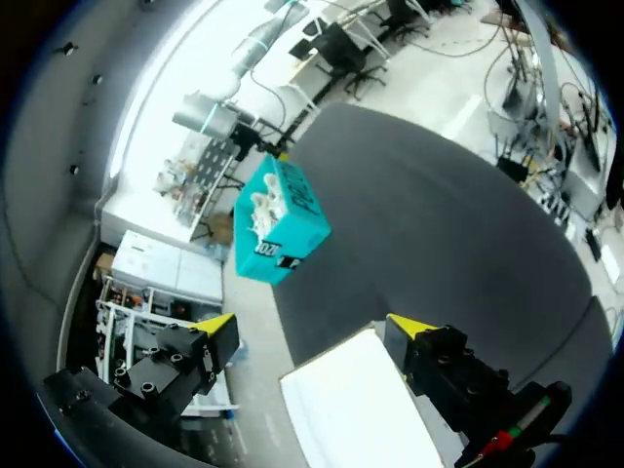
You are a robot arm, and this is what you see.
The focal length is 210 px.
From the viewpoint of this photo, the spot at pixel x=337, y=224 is 0.576 metres away.
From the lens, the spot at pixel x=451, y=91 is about 1.129 metres away.
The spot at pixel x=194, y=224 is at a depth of 3.049 metres.
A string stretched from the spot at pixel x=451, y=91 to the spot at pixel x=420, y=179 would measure 1.665 metres.
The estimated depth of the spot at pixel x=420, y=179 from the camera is 0.419 metres.
